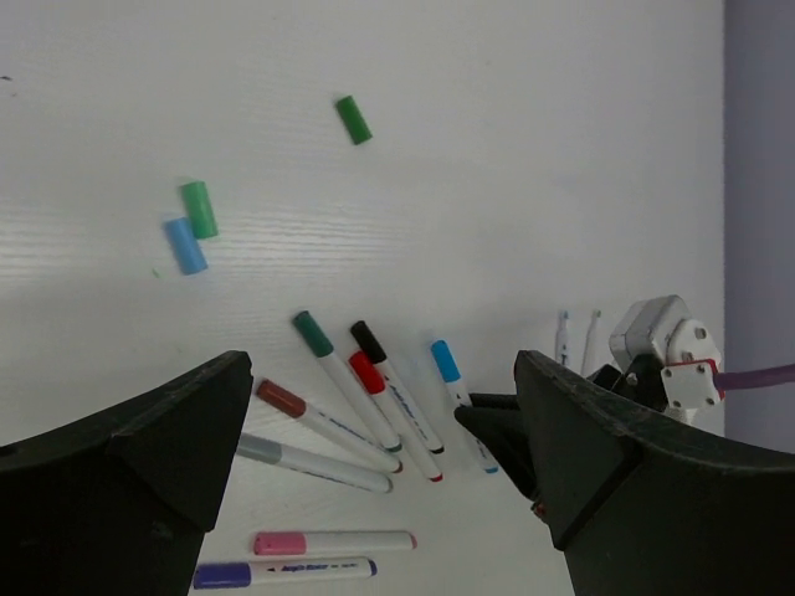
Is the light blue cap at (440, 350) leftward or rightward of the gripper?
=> right
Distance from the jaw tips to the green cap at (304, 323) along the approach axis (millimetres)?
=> 100
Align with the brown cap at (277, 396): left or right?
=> left
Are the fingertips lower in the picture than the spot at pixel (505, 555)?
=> no
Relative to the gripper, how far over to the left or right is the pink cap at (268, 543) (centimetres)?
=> left 7.4
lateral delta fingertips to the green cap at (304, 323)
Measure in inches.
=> left 2.1
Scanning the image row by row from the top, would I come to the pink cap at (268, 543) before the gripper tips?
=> no
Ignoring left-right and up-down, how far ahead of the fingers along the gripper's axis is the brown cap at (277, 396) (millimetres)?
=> 60
